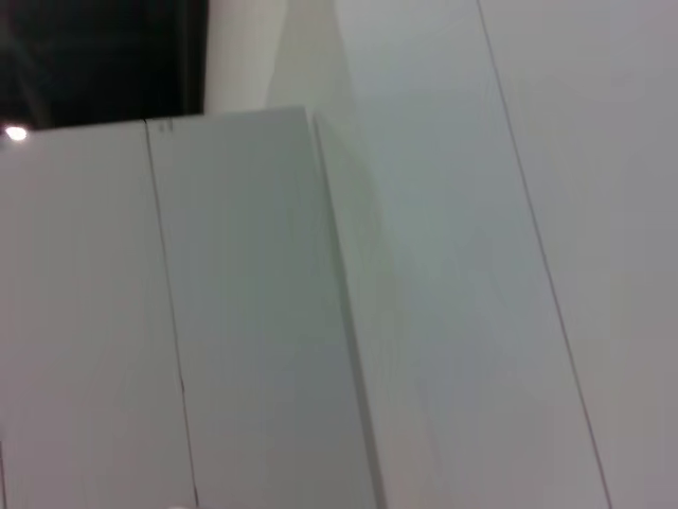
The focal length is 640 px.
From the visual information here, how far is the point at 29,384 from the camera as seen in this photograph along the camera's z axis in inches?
43.43

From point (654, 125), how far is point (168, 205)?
903 millimetres

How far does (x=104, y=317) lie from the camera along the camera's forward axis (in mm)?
1128

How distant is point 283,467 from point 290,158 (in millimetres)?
562

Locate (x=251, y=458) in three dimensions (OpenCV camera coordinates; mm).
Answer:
(-166, 355, 1133)

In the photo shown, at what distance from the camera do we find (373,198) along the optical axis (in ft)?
3.153

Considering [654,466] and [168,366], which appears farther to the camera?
[168,366]

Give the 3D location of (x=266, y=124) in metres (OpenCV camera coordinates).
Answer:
(-0.150, -0.249, 1.213)

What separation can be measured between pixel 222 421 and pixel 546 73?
838mm

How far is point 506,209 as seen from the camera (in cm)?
62.2

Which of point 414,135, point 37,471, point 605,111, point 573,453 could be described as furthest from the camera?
point 37,471

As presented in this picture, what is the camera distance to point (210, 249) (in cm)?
116.8

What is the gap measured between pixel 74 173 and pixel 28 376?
361 mm

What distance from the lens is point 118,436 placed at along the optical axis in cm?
111.0

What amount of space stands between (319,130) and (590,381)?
751mm

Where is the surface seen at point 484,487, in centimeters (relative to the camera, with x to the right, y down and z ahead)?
(16.6, 27.6, 77.4)

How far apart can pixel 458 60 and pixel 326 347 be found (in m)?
0.651

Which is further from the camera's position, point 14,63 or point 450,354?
point 14,63

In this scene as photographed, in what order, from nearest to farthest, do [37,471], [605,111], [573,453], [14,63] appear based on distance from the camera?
[605,111], [573,453], [37,471], [14,63]

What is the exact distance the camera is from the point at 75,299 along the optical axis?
1.125 meters

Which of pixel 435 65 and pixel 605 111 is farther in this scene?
pixel 435 65

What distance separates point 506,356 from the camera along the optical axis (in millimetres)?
669

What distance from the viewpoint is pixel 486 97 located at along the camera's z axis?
0.623m
